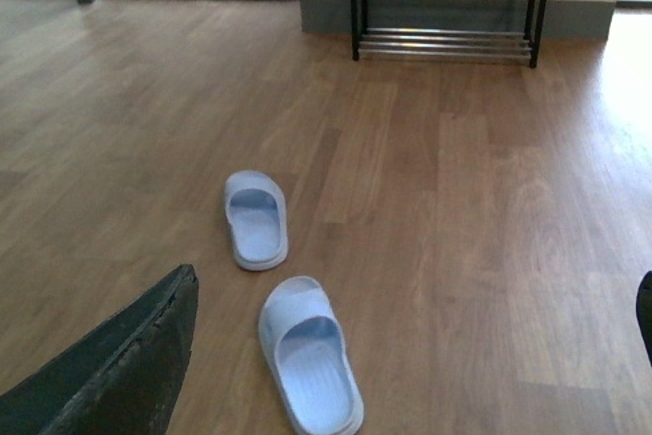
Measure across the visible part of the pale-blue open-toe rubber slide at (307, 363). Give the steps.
Physical size: about 9.1 cm
Edge pixels: (274, 377), (346, 348)
Size in pixels = sqrt((346 - 274)^2 + (377 - 348)^2) = 78 px
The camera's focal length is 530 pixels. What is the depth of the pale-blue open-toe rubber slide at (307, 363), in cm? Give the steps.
Depth = focal length * physical size / size in pixels = 530 * 9.1 / 78 = 61.8 cm
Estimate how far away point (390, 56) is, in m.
1.525
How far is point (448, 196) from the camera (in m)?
0.946
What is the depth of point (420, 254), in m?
0.822
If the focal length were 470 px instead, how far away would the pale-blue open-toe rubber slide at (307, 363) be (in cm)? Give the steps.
Depth = focal length * physical size / size in pixels = 470 * 9.1 / 78 = 54.8 cm
